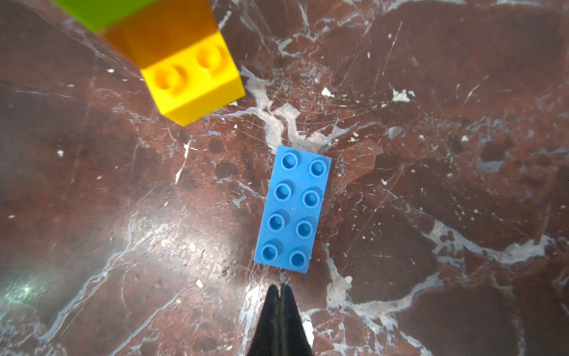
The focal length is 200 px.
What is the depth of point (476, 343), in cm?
13.9
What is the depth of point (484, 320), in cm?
13.9
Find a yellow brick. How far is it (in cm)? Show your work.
Position in the image: (194, 80)
Edges: (155, 101), (233, 62)
Size in the image = √((233 − 155)² + (101 − 62)²) = 87 px
Physical size ≈ 3.2 cm
Distance = focal length × physical size ÷ size in the image = 200 × 3.2 ÷ 87 = 7.4 cm
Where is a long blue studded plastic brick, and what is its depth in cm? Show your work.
Position in the image: (301, 169)
Edges: (265, 203), (319, 215)
Size in the image = √((319 − 265)² + (215 − 203)²) = 55 px
Physical size ≈ 3.1 cm
Distance = focal length × physical size ÷ size in the image = 200 × 3.1 ÷ 55 = 11.3 cm
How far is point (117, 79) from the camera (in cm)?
12.8
